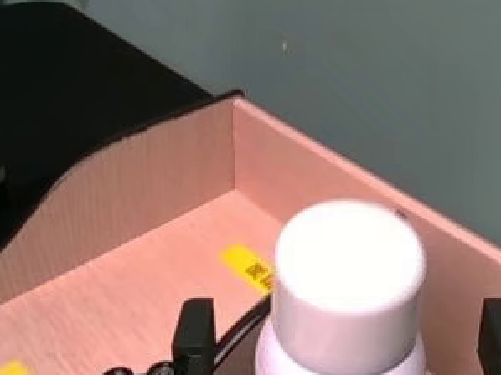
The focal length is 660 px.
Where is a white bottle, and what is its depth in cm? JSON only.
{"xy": [339, 354], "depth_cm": 14.3}
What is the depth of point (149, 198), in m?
0.30
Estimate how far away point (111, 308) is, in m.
0.27
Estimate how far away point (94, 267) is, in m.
0.29
